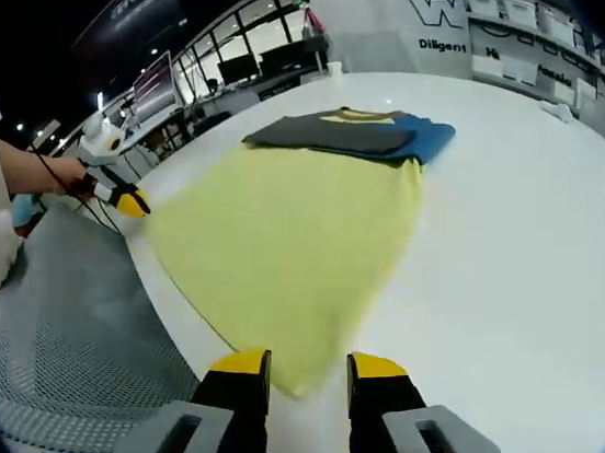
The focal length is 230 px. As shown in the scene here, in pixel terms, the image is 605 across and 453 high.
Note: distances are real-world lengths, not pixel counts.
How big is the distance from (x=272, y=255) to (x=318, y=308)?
0.07m

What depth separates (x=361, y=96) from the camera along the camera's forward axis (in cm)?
53.0

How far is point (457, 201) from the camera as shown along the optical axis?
18.2 cm

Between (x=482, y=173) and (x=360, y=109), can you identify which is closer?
(x=482, y=173)

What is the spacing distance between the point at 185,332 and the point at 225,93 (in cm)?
272.4

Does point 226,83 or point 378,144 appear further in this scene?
point 226,83

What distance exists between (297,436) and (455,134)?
404mm

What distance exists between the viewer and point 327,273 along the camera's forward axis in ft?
0.55

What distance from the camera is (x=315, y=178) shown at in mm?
264

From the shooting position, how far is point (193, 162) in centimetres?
47.3

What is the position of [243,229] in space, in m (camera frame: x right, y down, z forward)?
(-0.060, 0.002, 0.233)

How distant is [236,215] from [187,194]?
0.15 m

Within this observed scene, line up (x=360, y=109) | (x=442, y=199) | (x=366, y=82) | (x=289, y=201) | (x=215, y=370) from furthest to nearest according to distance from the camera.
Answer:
1. (x=366, y=82)
2. (x=360, y=109)
3. (x=289, y=201)
4. (x=442, y=199)
5. (x=215, y=370)

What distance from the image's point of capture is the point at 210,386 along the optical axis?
0.06m

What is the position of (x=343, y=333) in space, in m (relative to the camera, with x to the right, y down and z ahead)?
(0.025, 0.065, 0.129)

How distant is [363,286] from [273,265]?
75 millimetres

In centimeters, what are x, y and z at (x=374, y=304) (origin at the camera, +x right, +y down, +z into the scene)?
(4.6, 5.0, 13.8)

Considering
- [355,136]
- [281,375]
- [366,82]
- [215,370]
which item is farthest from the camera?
[366,82]

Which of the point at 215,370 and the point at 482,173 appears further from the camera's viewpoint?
the point at 482,173

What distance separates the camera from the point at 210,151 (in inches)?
19.31

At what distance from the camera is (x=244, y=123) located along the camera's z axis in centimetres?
60.7

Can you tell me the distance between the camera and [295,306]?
5.99 inches

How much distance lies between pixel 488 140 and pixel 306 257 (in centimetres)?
33.3
